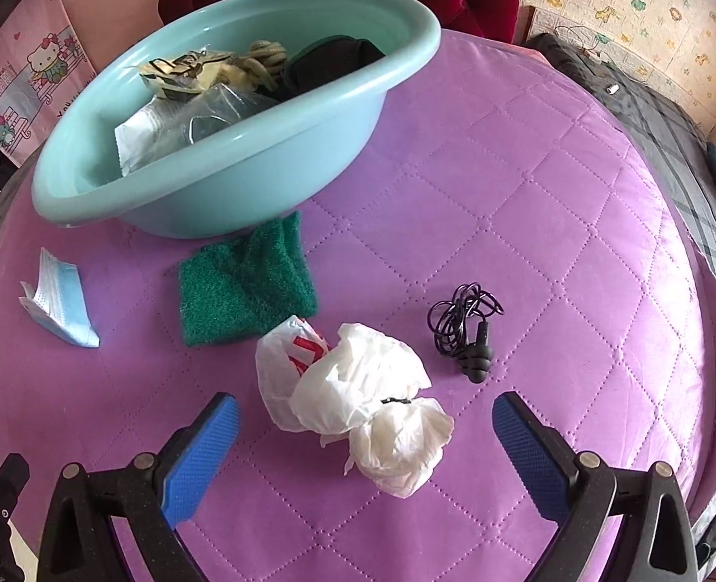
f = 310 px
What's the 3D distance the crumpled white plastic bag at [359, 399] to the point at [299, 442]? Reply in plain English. It's about 6.1 cm.
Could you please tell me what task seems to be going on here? The gripper seems to be picking up scattered items, perhaps to put them in the basin.
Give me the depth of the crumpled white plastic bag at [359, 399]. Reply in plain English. I'd say 9.5 cm.
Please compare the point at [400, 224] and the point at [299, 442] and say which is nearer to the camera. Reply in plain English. The point at [299, 442] is the nearer one.
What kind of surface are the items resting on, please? A purple quilted cover
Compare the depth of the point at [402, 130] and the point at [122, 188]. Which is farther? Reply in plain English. The farther one is the point at [402, 130].
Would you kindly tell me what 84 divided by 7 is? 12
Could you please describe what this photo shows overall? A two-fingered gripper with blue pads reaches over a purple quilted surface. On it are a crumpled white plastic bag, a green scouring pad, a folded blue face mask, a coiled black cord and a light teal basin holding assorted items. Patterned wallpaper and a dark checked fabric can be seen in the background.
